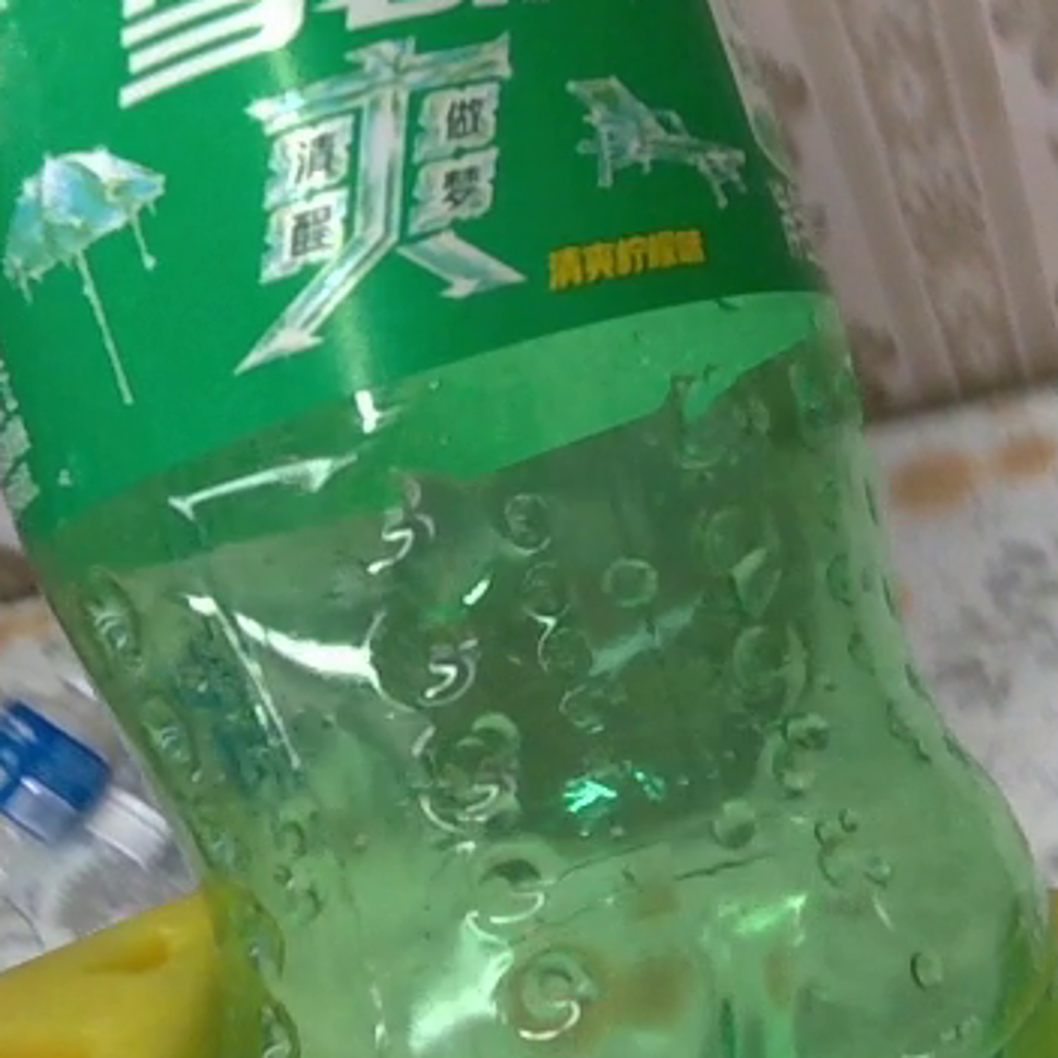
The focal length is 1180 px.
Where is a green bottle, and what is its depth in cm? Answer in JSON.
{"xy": [338, 142], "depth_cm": 6.2}
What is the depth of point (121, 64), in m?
0.06
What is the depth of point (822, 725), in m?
0.07
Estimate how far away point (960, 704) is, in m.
0.43
